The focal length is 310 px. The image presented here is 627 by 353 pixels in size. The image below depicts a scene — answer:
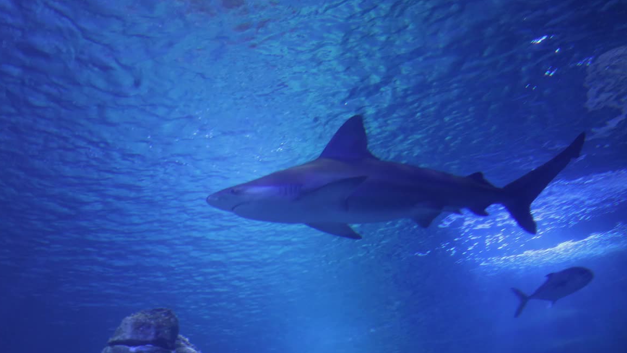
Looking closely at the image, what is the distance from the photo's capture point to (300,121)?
1058cm

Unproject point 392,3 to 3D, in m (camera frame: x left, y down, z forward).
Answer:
(-1.92, -4.23, 7.87)

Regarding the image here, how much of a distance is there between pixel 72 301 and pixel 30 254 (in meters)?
7.01

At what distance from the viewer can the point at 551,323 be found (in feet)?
144

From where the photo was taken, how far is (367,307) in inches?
1094

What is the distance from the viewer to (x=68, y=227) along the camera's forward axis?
14.4 m

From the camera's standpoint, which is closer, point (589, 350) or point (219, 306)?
point (219, 306)

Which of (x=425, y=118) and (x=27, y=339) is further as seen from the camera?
(x=27, y=339)

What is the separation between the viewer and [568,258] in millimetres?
28266

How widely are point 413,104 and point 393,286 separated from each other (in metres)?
17.5

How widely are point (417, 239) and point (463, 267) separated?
7.99m

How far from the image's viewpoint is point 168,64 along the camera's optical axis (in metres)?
8.50

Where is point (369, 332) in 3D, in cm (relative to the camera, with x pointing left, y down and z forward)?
(-604, 1695, 3392)

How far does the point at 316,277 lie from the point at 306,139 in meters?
13.2

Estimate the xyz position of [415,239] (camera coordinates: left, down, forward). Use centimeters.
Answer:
(-587, 362, 1814)

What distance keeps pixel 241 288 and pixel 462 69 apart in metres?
19.2

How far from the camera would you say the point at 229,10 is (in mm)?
7506

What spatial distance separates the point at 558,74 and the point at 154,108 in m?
12.7

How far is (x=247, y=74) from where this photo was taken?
8.97 m

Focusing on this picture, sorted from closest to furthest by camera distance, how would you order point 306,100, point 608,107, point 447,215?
point 306,100 < point 608,107 < point 447,215

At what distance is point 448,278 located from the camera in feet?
80.7

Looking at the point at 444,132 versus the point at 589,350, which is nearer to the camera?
the point at 444,132

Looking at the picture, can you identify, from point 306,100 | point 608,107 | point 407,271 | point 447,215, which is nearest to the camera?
point 306,100
